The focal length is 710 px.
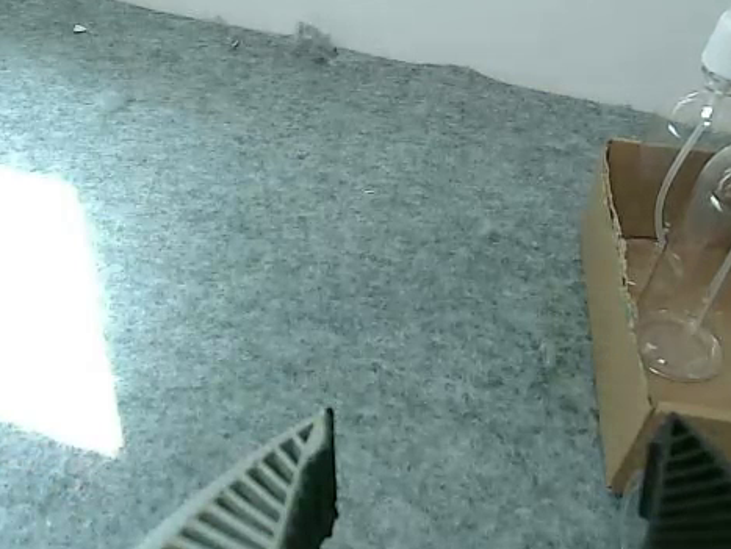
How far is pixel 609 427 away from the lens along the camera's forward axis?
253 millimetres

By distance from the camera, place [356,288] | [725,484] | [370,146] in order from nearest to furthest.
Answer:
[725,484], [356,288], [370,146]

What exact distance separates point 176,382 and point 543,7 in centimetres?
31.8

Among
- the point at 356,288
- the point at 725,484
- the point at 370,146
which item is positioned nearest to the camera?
the point at 725,484

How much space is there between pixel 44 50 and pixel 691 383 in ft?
1.396

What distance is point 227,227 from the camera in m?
0.349

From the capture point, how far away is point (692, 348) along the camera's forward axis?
0.295 meters

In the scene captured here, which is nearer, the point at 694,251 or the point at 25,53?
the point at 694,251

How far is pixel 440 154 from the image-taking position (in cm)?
40.2

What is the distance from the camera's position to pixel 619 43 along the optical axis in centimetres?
43.5

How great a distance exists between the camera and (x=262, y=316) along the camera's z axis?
1.002 ft

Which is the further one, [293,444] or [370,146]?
[370,146]

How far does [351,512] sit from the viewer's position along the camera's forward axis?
0.239 metres

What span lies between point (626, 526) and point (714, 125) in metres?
0.155

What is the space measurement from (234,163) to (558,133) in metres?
0.192

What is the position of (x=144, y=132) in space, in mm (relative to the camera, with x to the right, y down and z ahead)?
(-122, -78, 406)

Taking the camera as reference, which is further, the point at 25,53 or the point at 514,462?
the point at 25,53

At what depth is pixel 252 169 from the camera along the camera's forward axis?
38.5 cm

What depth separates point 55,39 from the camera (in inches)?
18.84

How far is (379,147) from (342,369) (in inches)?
6.46

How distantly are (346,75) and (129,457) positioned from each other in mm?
295

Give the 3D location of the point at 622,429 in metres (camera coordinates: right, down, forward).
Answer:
(0.089, 0.054, 0.237)

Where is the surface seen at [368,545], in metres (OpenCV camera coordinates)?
(0.001, 0.090, 0.230)
